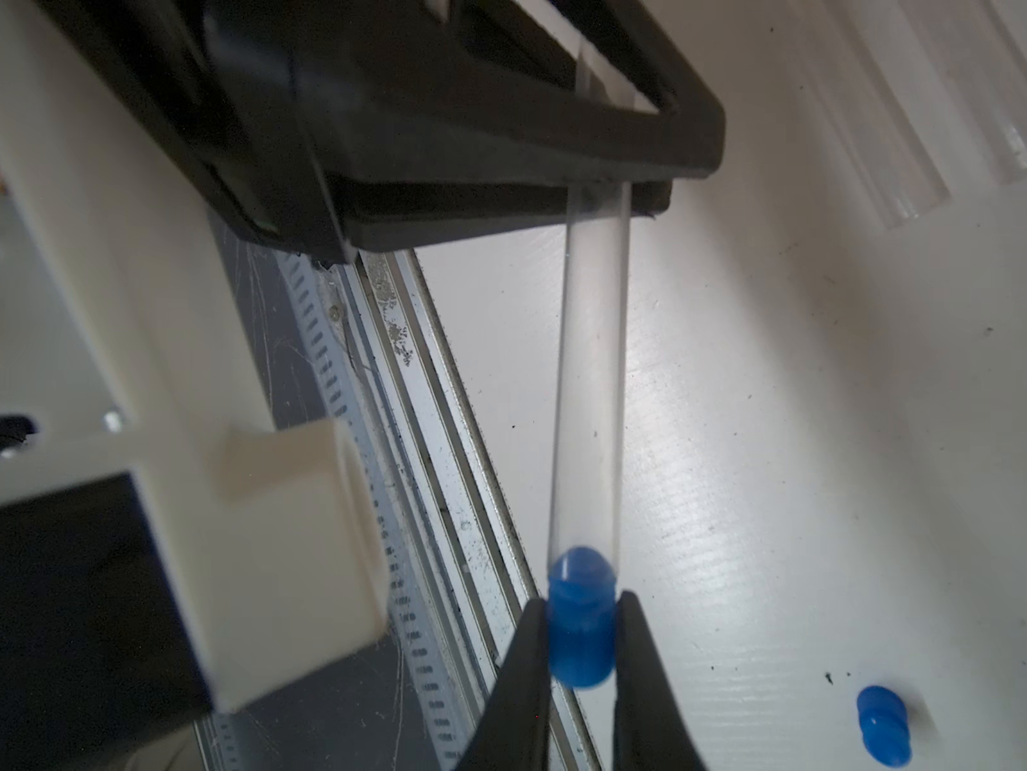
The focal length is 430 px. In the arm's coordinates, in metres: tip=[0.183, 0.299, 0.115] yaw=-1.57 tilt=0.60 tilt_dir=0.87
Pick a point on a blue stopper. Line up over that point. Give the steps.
Blue stopper: at (583, 662)
Going straight down, the gripper lands at: (686, 479)
Offset right in the image ≈ 0.007 m, ignoring height (the point only appears left of the landing spot because of the viewpoint)
Offset up in the image ≈ 0.001 m
Image right, in the arm's axes = (cos(yaw), sin(yaw)) = (cos(-1.57), sin(-1.57)) = (0.001, -1.000)
Image up, in the arm's axes = (-sin(yaw), cos(yaw)) = (1.000, 0.001)
Move = offset right * image right + offset up * image up = 0.007 * (0.001, -1.000) + 0.001 * (1.000, 0.001) = (0.001, -0.007) m
Goal = tip + move = (0.183, 0.299) + (0.001, -0.007) = (0.184, 0.292) m
Length of the move = sqrt(0.001^2 + (-0.007)^2) = 0.007 m
Lined up before moving (within 0.02 m)? 0.007 < 0.02, so yes
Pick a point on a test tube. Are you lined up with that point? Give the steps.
Test tube: at (993, 87)
Going straight down, the gripper lands at: (686, 479)
Offset right in the image ≈ 0.091 m
Offset up in the image ≈ 0.132 m
Image right, in the arm's axes = (cos(yaw), sin(yaw)) = (cos(-1.57), sin(-1.57)) = (0.001, -1.000)
Image up, in the arm's axes = (-sin(yaw), cos(yaw)) = (1.000, 0.001)
Move = offset right * image right + offset up * image up = 0.091 * (0.001, -1.000) + 0.132 * (1.000, 0.001) = (0.132, -0.091) m
Goal = tip + move = (0.183, 0.299) + (0.132, -0.091) = (0.315, 0.208) m
Length of the move = sqrt(0.132^2 + (-0.091)^2) = 0.160 m
Lined up (within 0.02 m)? 0.160 >= 0.02, so no
